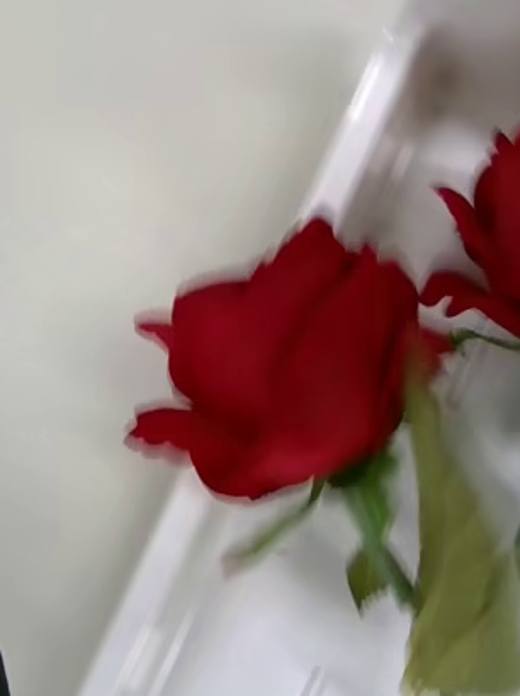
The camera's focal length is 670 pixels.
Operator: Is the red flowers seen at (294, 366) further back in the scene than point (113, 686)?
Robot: No.
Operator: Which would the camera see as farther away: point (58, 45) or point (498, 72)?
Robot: point (58, 45)
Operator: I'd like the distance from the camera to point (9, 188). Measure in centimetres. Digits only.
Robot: 28.5
